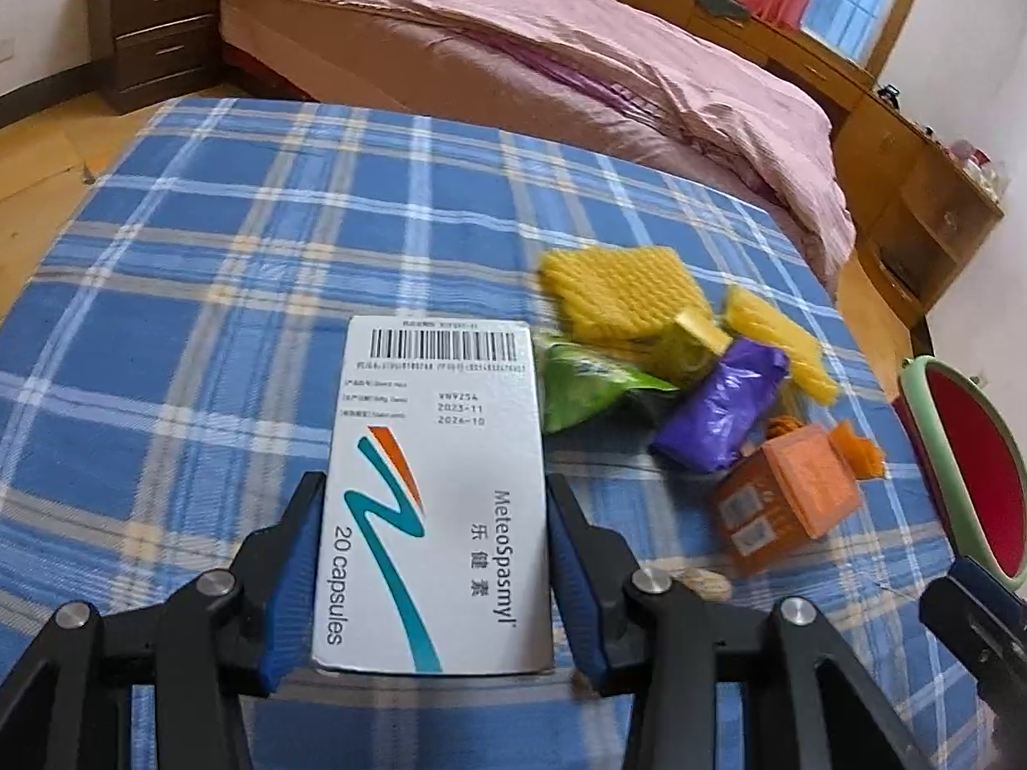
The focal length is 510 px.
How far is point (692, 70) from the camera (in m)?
1.087
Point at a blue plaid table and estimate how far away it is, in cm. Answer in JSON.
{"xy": [156, 303], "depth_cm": 19.9}
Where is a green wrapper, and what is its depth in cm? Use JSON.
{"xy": [578, 387], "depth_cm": 18.6}
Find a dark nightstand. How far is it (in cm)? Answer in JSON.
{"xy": [156, 22], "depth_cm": 117.0}
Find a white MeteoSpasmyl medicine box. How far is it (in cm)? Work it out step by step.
Pixel: (437, 494)
Edges: (325, 492), (544, 497)
Size in pixels = √((544 − 325)² + (497 − 492)²) = 219 px
Actual size ≈ 4.8 cm
Depth = focal length × actual size ÷ size in pixels = 510 × 4.8 ÷ 219 = 11.2 cm
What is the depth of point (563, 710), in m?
0.130
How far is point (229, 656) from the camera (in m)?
0.062
